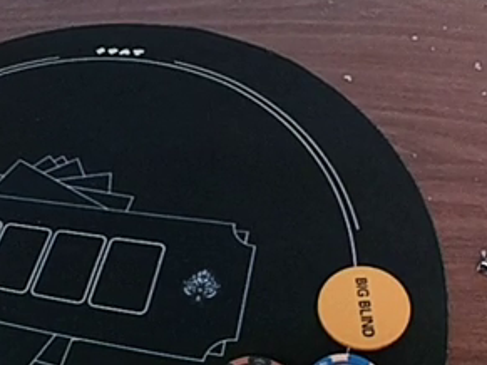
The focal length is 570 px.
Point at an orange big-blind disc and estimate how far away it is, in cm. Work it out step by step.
Position in the image: (363, 307)
Edge pixels: (318, 308), (410, 308)
Size in the image = 410 - 318 = 92 px
Real size ≈ 4.8 cm
Depth = focal length · real size / size in the image = 570 · 4.8 / 92 = 29.7 cm
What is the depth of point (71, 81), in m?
0.42
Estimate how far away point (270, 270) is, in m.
0.30
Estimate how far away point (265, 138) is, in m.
0.37
